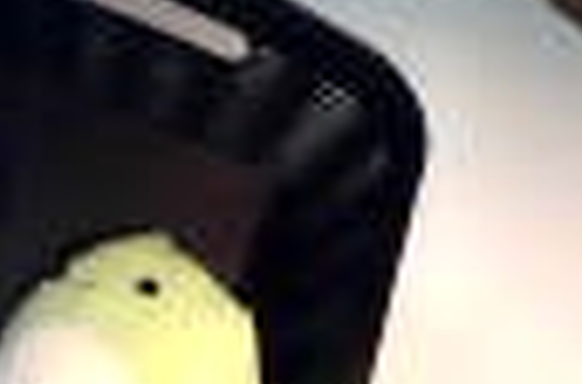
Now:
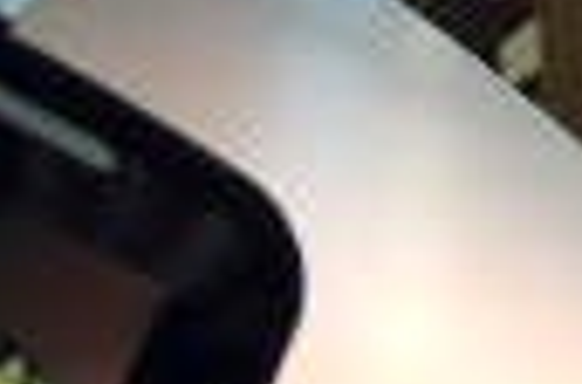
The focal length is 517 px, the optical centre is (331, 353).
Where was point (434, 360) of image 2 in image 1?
[512, 237]
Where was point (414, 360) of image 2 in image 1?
[495, 236]
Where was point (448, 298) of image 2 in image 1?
[517, 183]
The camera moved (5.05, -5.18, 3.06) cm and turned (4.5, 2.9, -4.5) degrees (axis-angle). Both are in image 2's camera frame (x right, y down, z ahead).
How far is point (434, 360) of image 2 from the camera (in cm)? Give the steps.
In image 1: (512, 237)
Lens distortion: too large to triangulate
Estimated depth ≈ 35.0 cm
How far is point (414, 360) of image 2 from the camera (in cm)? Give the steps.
In image 1: (495, 236)
Lens distortion: too large to triangulate
Estimated depth ≈ 34.2 cm
